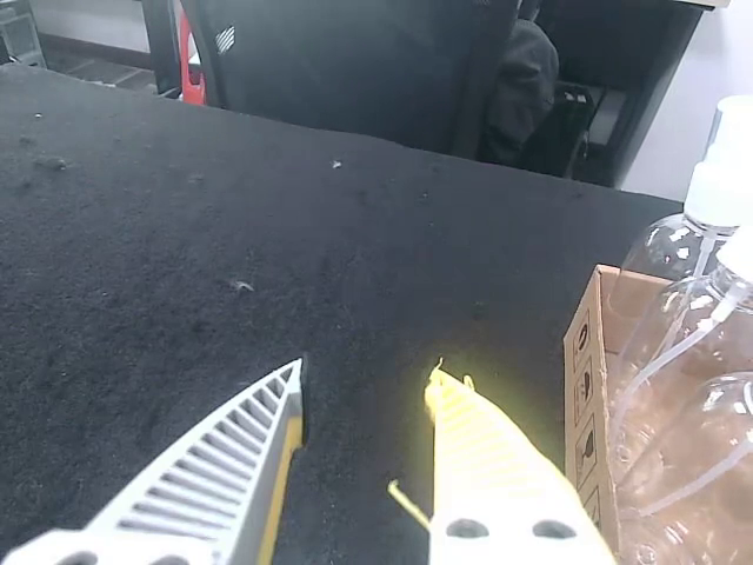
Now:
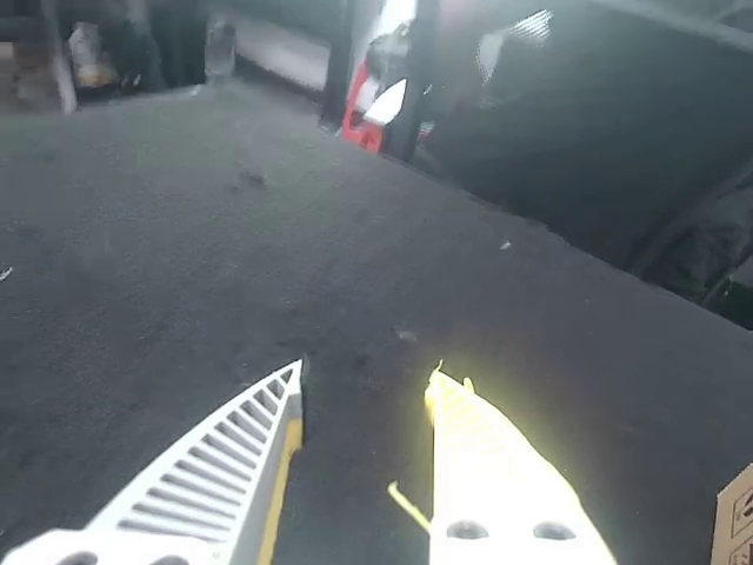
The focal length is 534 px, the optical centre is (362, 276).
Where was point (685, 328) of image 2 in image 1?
[519, 199]
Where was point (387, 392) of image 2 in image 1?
[233, 349]
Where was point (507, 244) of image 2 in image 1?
[337, 164]
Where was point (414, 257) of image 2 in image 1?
[244, 203]
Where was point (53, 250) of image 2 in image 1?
out of view
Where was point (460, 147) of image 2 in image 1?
[282, 77]
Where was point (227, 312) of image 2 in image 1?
[38, 321]
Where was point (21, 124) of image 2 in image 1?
out of view
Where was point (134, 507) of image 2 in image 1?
on the gripper
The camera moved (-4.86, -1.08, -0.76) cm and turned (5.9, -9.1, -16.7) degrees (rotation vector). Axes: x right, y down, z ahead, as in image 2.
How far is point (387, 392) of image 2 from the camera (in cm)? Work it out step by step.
Same point in image 1: (233, 349)
Lens distortion: small
Corrected for the turn = (233, 349) rotated by (-5.9, 9.1, 16.7) degrees = (295, 375)
Disparity in x = 295 - 387 = -92 px
Pixels from centre = 295 - 362 = -67 px
Depth = (focal length * move right - pixels from centre * move ahead) / disparity = (534 * (-4.86) - (-67) * (-0.76)) / (-92) = (-2595.24 - 50.92) / (-92) = -2646.16 / (-92) = 28.8 cm
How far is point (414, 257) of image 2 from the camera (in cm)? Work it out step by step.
Same point in image 1: (244, 203)
Lens distortion: small
Corrected for the turn = (244, 203) rotated by (-5.9, 9.1, 16.7) degrees = (348, 241)
Disparity in x = 348 - 414 = -66 px
Pixels from centre = 348 - 362 = -14 px
Depth = (focal length * move right - pixels from centre * move ahead) / disparity = (534 * (-4.86) - (-14) * (-0.76)) / (-66) = (-2595.24 - 10.64) / (-66) = -2605.88 / (-66) = 39.5 cm
